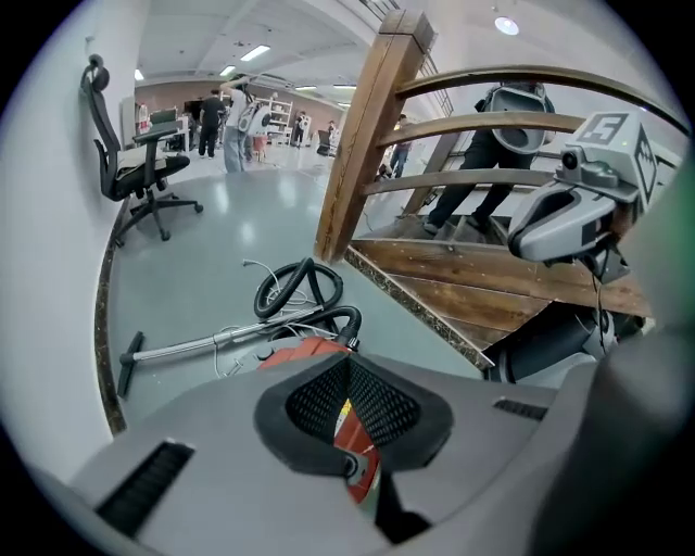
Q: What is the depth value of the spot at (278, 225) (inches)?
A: 44.5 in
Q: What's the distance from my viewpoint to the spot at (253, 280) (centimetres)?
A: 74.4 cm
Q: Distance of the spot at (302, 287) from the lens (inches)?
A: 31.9 in
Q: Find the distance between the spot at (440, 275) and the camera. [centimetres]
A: 72.5 cm
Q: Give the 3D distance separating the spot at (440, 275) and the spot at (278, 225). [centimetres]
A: 110.0 cm
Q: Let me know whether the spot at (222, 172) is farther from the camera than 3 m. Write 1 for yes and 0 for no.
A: 0
